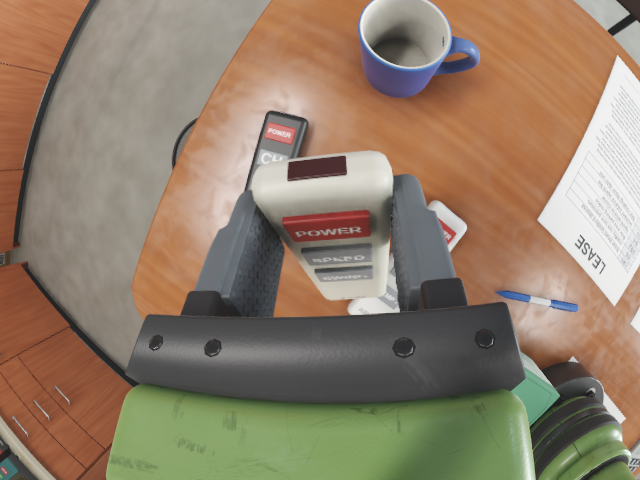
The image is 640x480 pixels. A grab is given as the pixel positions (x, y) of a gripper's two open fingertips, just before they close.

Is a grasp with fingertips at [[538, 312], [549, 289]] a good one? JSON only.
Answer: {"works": true}

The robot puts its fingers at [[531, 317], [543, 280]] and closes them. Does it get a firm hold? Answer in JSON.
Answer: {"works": true}

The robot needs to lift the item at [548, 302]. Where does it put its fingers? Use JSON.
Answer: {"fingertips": [[535, 311], [543, 288]]}

